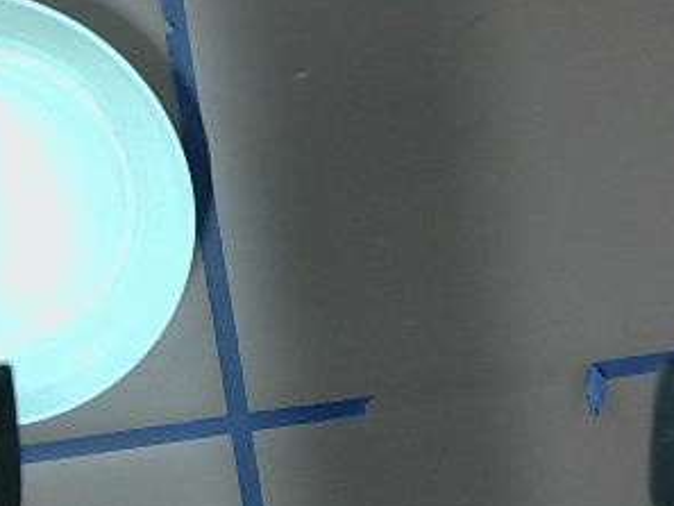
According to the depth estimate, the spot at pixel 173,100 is 45.7 centimetres from the camera.
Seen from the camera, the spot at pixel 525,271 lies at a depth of 50.1 centimetres.
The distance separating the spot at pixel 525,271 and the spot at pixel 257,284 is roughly 12.3 centimetres.
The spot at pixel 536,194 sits 48.8 centimetres from the camera.
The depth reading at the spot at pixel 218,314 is 49.5 centimetres.
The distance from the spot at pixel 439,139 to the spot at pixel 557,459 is 17.3 centimetres.
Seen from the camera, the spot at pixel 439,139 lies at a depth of 47.5 centimetres.
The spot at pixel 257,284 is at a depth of 49.2 centimetres.
